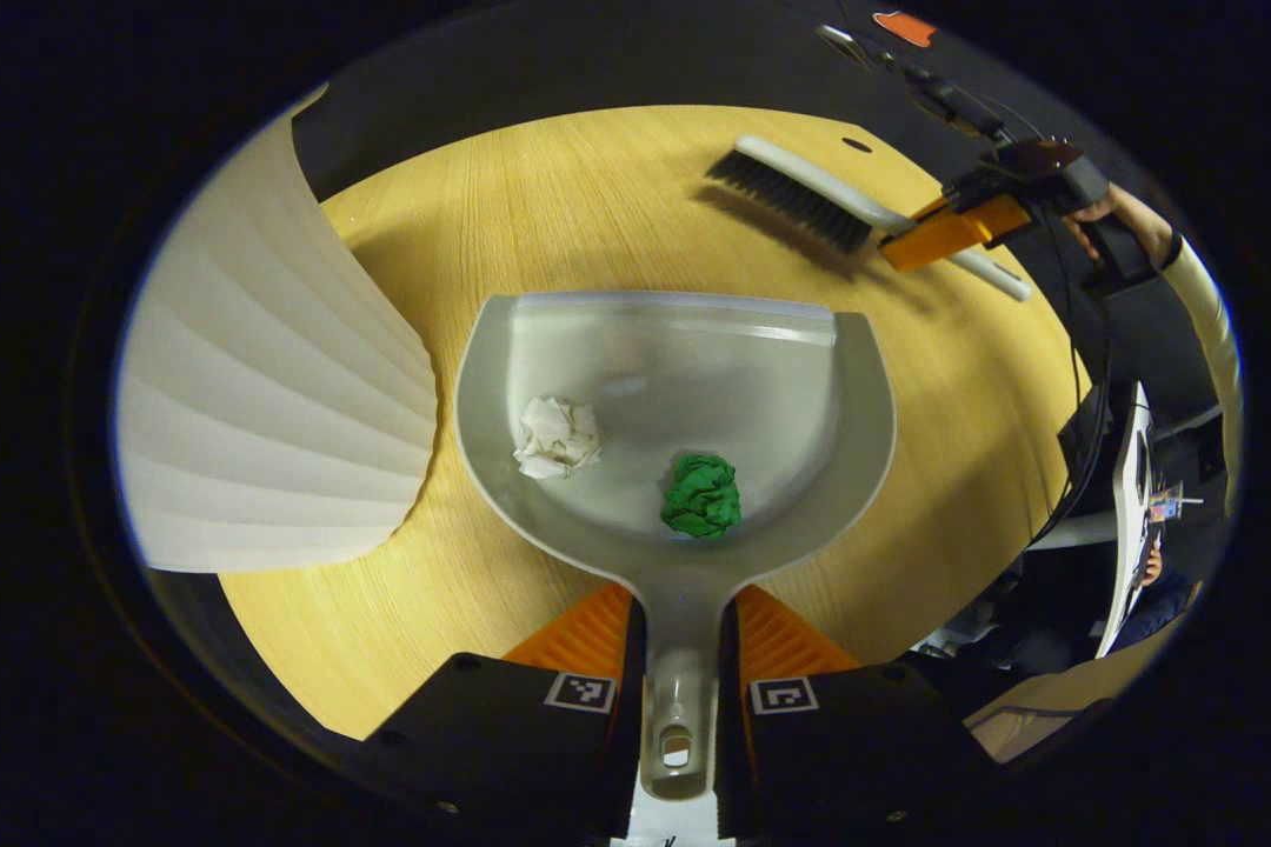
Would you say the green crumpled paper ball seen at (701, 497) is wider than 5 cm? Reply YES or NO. NO
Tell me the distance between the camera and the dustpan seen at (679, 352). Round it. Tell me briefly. Roughly 17 cm from the viewpoint.
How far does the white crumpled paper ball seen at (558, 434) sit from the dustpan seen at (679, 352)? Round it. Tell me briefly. Around 7 cm.
